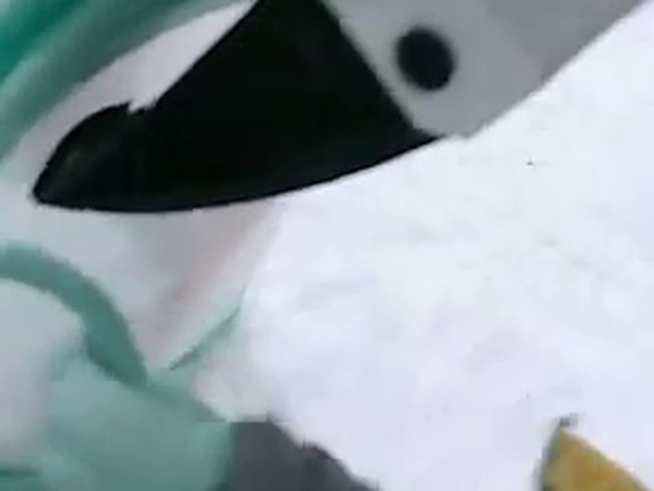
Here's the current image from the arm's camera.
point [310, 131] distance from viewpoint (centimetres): 13
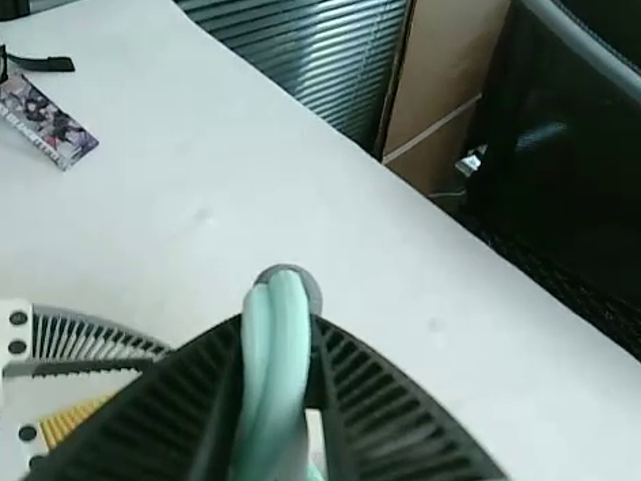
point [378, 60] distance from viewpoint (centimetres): 128
